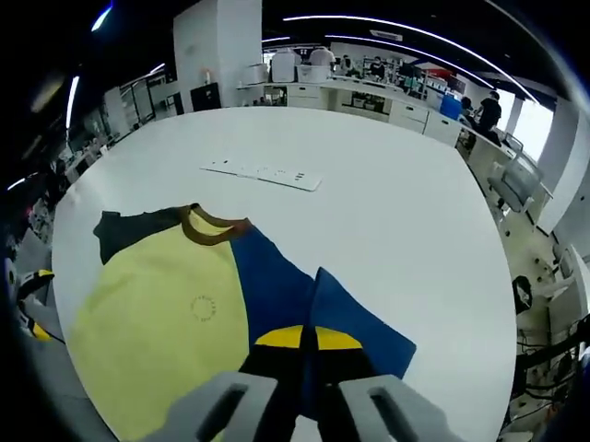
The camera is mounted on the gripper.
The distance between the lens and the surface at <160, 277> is 223 millimetres.
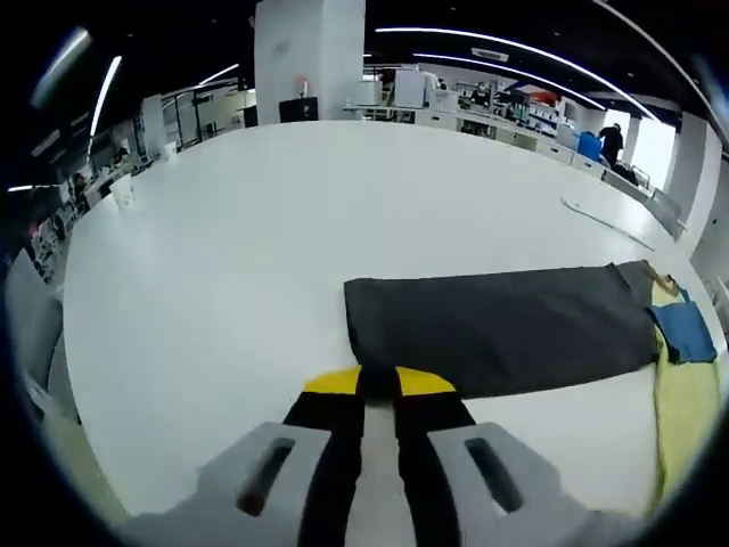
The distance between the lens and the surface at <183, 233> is 248 millimetres.
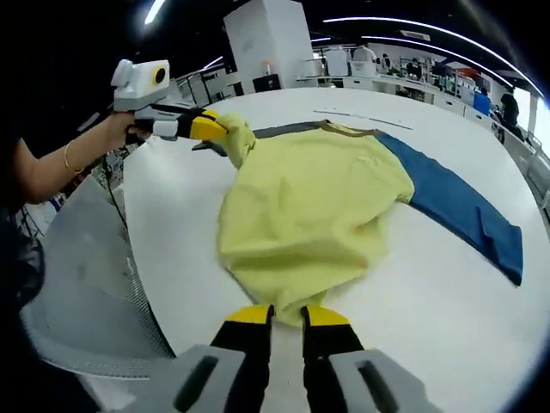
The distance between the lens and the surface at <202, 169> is 330 millimetres.
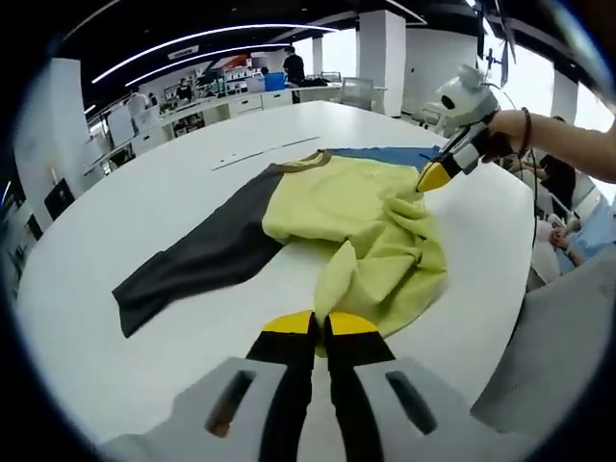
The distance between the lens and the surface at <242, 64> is 4171 millimetres.
